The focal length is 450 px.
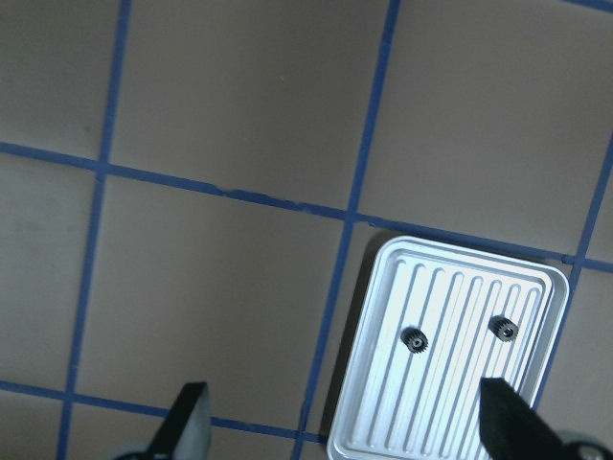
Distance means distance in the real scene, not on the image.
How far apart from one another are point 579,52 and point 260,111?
1.010 feet

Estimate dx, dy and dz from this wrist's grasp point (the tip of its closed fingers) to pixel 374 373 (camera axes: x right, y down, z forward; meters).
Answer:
(0.056, 0.091, 0.302)

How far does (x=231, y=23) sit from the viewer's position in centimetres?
40.4

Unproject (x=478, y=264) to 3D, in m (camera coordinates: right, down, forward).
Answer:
(0.171, 0.035, 0.448)

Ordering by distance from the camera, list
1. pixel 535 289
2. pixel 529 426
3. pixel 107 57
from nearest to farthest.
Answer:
pixel 529 426
pixel 107 57
pixel 535 289

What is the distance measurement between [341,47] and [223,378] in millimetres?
346

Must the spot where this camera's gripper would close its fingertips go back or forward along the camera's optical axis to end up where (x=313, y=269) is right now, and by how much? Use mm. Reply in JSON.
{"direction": "forward", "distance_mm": 285}

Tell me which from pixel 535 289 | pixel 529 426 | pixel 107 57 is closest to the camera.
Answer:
pixel 529 426

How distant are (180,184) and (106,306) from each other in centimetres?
14.4

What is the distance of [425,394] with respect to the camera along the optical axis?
1.537 feet

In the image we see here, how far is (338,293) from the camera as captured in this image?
45.0 centimetres

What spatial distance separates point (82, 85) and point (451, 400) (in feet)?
1.574

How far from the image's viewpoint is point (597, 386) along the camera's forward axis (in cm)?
47.7

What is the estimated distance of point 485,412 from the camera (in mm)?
142

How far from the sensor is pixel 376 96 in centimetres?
42.0

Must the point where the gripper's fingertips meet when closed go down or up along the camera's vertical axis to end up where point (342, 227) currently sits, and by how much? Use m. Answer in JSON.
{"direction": "up", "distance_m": 0.060}

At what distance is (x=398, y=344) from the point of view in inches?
18.05

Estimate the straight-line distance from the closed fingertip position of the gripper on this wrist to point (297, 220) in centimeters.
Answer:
28.5

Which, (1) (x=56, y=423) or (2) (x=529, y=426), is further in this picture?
(1) (x=56, y=423)

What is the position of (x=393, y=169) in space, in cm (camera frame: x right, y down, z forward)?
(8.2, -5.9, 43.2)

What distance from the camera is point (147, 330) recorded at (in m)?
0.450

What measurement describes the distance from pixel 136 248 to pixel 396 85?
29.4 cm

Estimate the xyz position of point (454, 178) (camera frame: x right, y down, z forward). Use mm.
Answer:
(143, -50, 436)

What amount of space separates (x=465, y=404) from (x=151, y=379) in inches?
12.96

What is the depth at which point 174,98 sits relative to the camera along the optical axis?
41.3 cm

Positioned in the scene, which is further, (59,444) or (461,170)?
(59,444)

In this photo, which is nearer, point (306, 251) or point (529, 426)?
point (529, 426)
